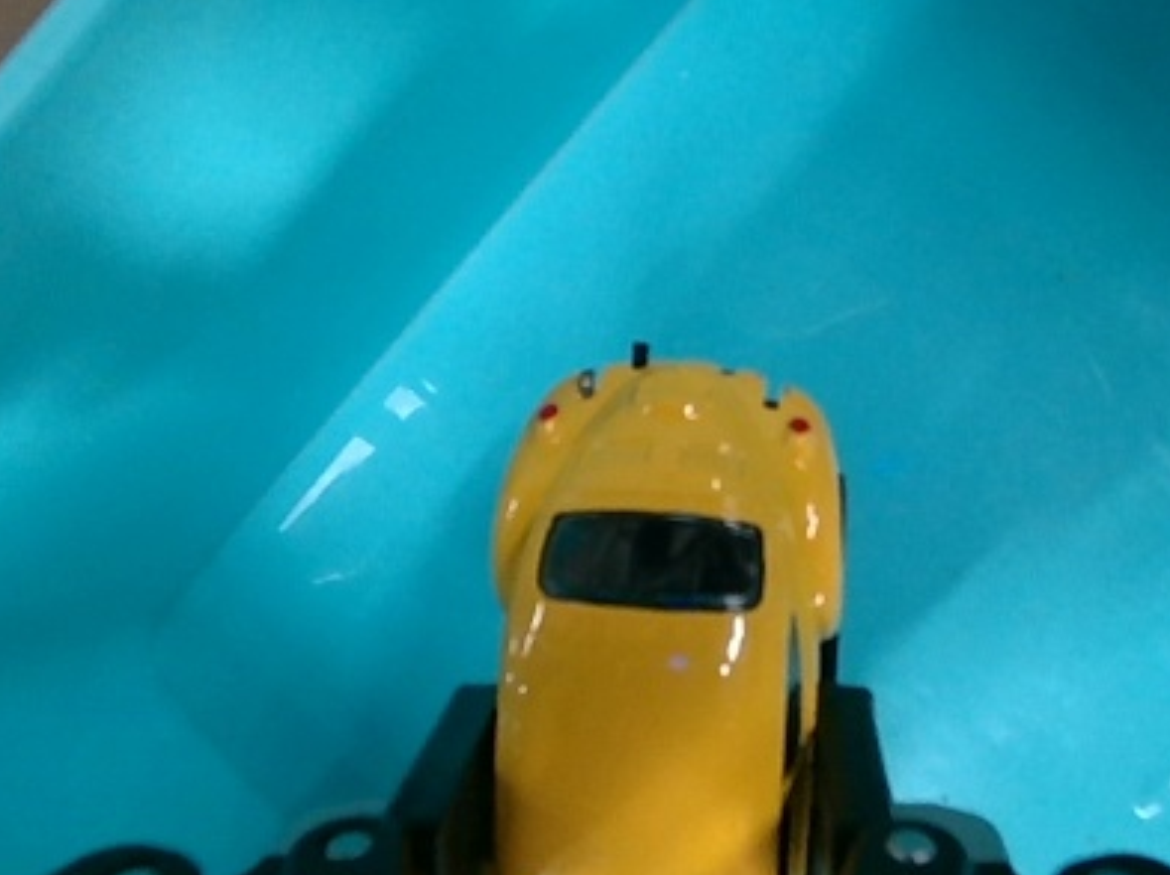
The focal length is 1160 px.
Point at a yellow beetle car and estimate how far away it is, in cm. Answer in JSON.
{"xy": [671, 492], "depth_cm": 13.6}
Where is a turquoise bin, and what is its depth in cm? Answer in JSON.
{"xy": [1114, 49], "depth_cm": 19.4}
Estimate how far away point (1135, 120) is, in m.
0.19
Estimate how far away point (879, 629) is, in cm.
19.5
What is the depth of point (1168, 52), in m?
0.19
